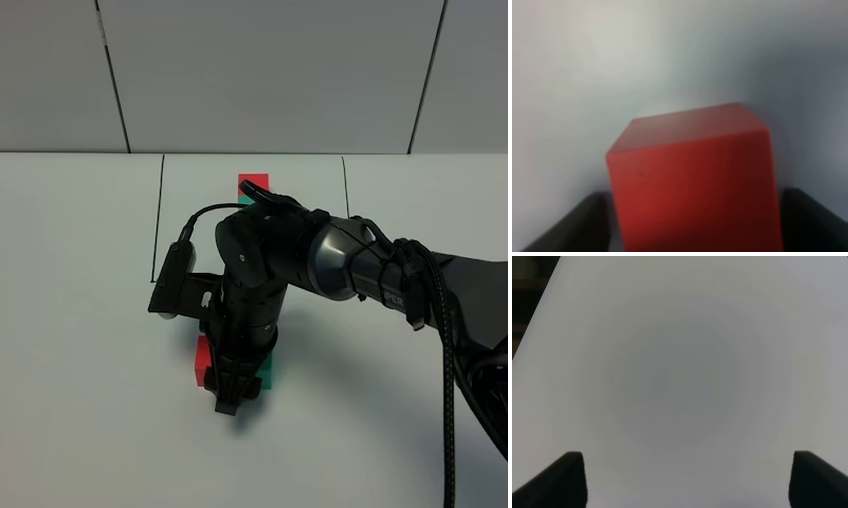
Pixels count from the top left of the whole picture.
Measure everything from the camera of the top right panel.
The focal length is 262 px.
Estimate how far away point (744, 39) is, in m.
0.111
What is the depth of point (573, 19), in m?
0.106
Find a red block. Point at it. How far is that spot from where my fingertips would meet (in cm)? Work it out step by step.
Where the fingertips would meet: at (691, 205), depth ≈ 11.6 cm
Red block: at (693, 179), depth ≈ 8.0 cm
Forward = object depth - fingertip depth = 8.0 - 11.6 = -3.6 cm
Right of the fingertips ≈ -0.1 cm
Down from the fingertips ≈ -2.0 cm
Straight-line distance = sqrt(forward^2 + right^2 + down^2) = sqrt((-3.6)^2 + (-0.1)^2 + (-2.0)^2) = 4.1 cm
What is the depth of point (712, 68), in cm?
11.3
